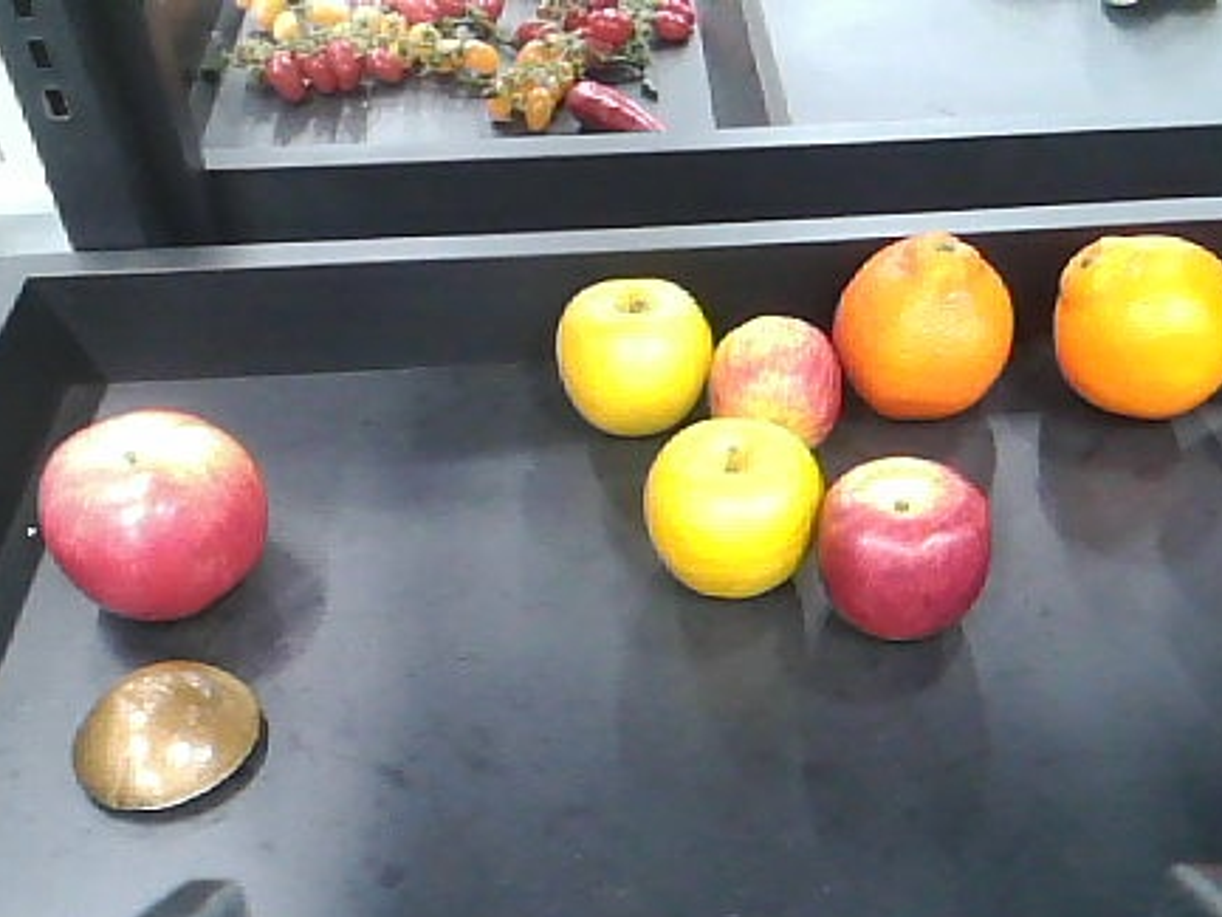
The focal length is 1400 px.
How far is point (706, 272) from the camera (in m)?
0.754
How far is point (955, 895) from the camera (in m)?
0.533
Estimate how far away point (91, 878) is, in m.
0.537
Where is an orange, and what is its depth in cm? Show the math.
Pixel: (921, 331)
Endpoints: (858, 392), (988, 263)
Size in the image = √((988 − 858)² + (392 − 263)²) = 183 px
Physical size ≈ 9.0 cm
Distance = focal length × physical size / size in the image = 1400 × 9.0 / 183 = 68.9 cm
